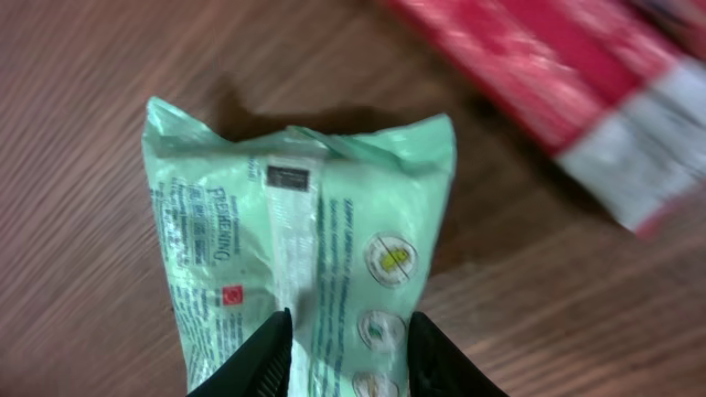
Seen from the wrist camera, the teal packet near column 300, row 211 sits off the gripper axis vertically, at 3.2 cm up.
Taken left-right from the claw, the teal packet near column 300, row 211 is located 1.2 cm to the left.
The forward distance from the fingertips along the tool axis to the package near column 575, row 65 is 0.7 cm.
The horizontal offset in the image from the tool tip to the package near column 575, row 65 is 4.7 cm to the right.
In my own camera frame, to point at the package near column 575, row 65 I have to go up.
